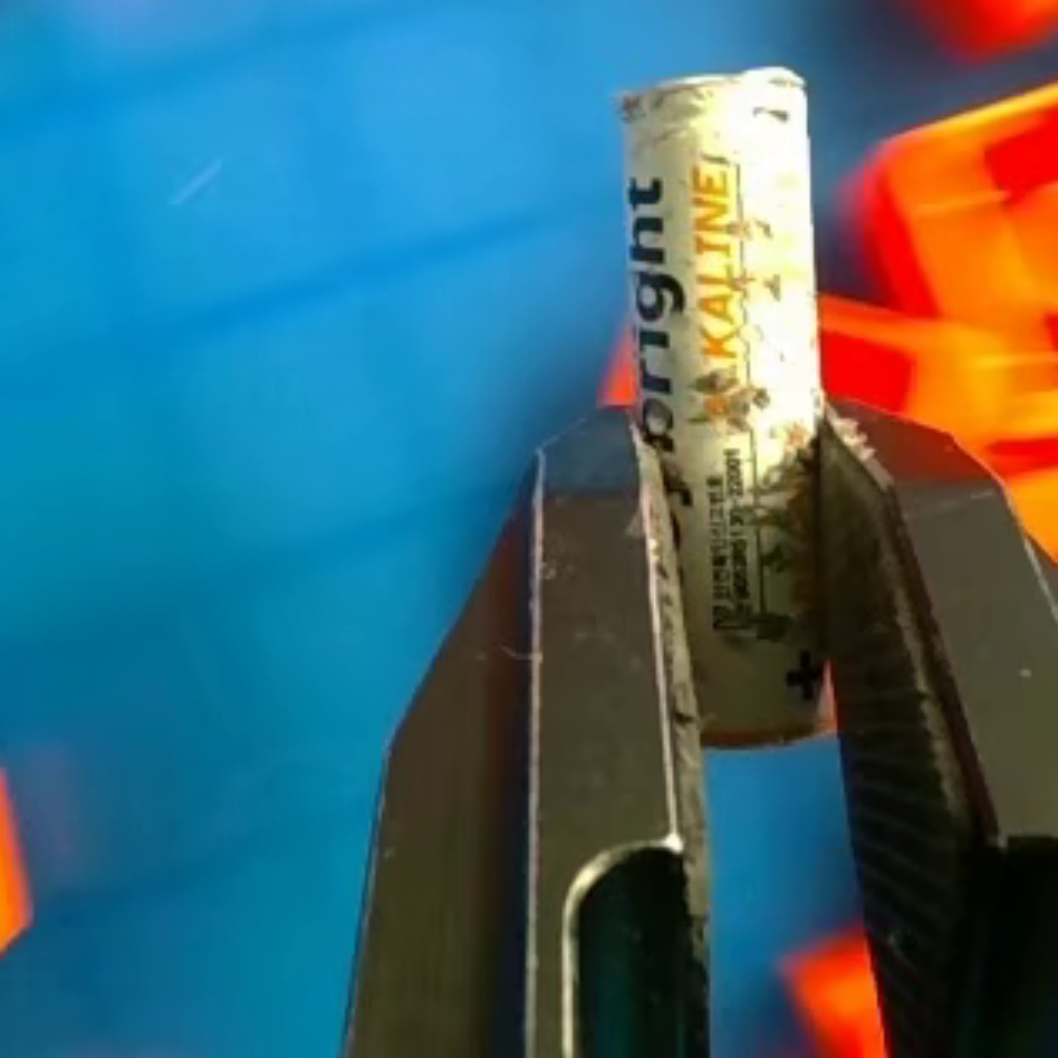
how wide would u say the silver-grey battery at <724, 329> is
That'd be about 0.013 meters.
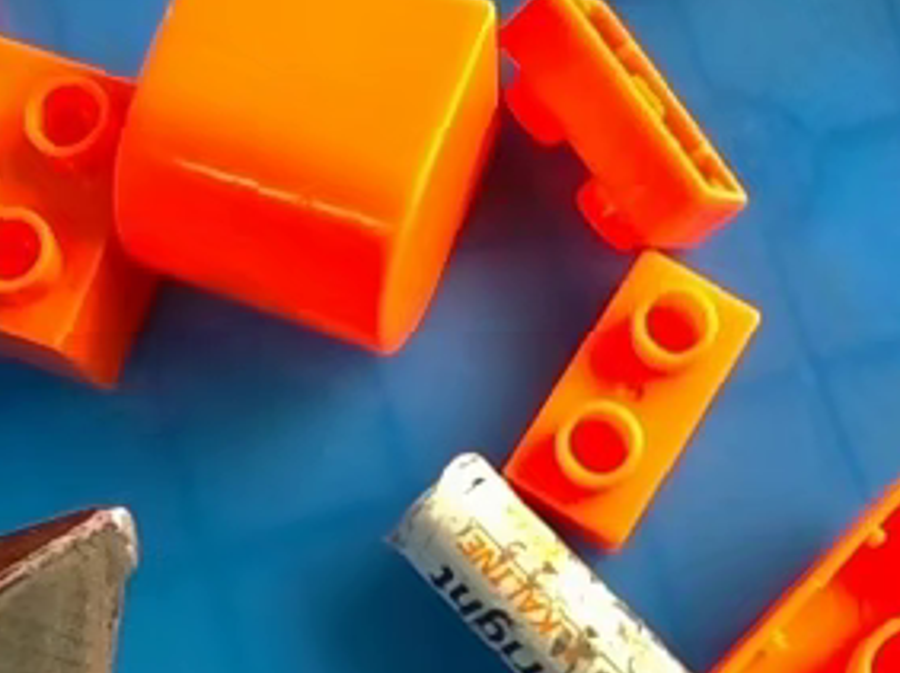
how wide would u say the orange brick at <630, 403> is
That'd be about 0.015 meters.
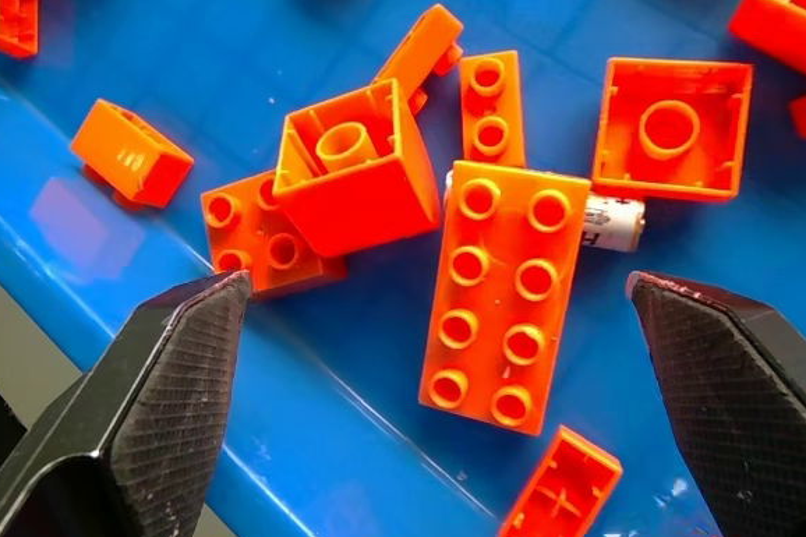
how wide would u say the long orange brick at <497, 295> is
That'd be about 0.030 meters.
